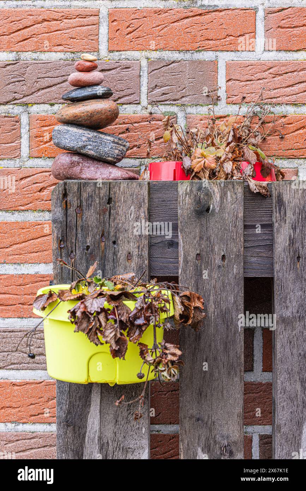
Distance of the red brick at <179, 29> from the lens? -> From the viewpoint of this photo, the red brick at <179, 29> is 1036 millimetres away.
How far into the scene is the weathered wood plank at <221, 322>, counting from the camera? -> The distance between the lens and the weathered wood plank at <221, 322> is 878 millimetres.
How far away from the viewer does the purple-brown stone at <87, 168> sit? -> The distance from the camera to the purple-brown stone at <87, 168> is 907 millimetres.
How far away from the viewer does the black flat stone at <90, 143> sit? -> The black flat stone at <90, 143> has a depth from the camera of 907 millimetres.
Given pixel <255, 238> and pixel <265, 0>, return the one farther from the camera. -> In terms of distance to the camera, between pixel <255, 238> and pixel <265, 0> the larger belongs to pixel <265, 0>.
